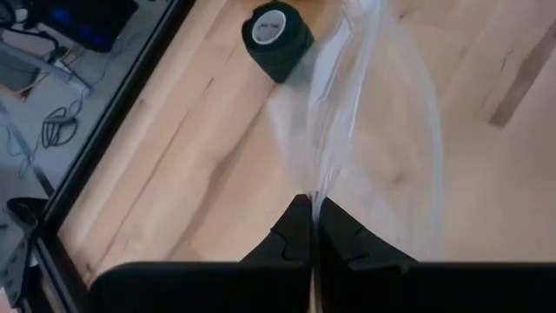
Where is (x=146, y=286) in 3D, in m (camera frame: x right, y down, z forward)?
(-0.016, 0.015, 0.034)

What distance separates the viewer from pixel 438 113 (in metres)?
0.199

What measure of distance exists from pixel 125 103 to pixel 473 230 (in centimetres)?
38.2

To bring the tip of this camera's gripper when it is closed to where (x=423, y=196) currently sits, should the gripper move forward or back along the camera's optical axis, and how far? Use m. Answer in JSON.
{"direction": "forward", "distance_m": 0.080}

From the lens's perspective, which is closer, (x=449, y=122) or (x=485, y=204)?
(x=485, y=204)

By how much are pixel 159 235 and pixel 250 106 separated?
158 mm

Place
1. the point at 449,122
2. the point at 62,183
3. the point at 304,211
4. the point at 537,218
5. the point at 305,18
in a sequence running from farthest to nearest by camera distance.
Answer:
the point at 62,183
the point at 305,18
the point at 449,122
the point at 537,218
the point at 304,211

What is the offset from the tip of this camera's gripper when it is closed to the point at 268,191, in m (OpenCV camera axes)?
(-0.020, 0.009, 0.132)

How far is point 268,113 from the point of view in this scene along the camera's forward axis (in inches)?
10.35

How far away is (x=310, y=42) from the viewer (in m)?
0.245

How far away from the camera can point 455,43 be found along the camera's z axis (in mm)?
206

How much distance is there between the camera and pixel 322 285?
7.8 centimetres

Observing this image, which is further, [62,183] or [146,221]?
[62,183]

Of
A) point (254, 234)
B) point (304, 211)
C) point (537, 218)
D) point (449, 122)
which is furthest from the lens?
point (254, 234)

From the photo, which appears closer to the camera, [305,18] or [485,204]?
[485,204]

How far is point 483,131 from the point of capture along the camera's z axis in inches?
7.24

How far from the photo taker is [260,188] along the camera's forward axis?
0.807ft

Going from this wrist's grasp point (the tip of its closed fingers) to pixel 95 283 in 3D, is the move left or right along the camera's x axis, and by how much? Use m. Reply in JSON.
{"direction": "left", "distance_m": 0.032}

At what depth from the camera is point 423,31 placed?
0.716 feet

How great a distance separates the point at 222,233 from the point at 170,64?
0.730 feet

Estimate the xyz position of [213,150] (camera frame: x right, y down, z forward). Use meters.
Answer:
(-0.067, -0.008, 0.281)

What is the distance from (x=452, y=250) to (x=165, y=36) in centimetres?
37.5

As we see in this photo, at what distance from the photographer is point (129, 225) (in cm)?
30.4

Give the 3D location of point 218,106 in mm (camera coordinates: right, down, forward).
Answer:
(-64, -55, 293)

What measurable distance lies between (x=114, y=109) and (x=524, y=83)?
0.403 m

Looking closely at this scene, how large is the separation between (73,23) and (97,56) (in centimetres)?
28.8

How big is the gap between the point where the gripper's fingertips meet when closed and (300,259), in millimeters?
52
